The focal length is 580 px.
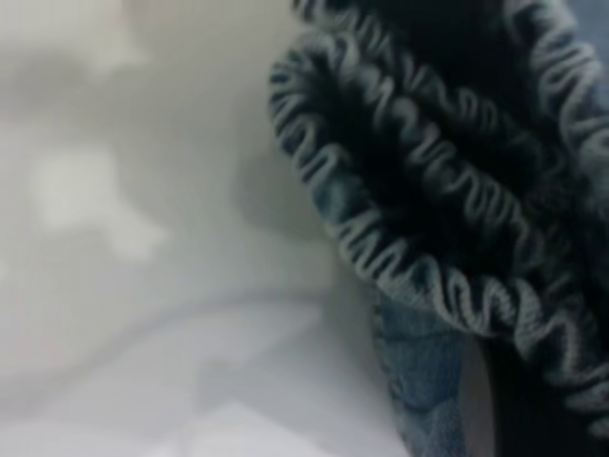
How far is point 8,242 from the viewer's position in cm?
14.0

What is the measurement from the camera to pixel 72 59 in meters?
0.147

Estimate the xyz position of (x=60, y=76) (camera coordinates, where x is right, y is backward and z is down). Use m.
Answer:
(-0.062, -0.145, -0.039)

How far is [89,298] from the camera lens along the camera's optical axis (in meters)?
0.150

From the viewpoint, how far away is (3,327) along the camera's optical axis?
0.140 metres

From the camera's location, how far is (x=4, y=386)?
5.53 inches

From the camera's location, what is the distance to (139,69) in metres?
0.155

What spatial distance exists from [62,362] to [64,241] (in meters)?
0.030

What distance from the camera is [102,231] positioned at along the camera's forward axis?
0.495 feet

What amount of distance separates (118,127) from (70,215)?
26 mm

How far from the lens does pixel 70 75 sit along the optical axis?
0.480 ft

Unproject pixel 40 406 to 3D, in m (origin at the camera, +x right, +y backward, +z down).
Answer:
(-0.066, -0.144, 0.042)

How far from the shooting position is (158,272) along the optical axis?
15.8cm

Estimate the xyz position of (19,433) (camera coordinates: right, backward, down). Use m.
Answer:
(-0.070, -0.142, 0.048)
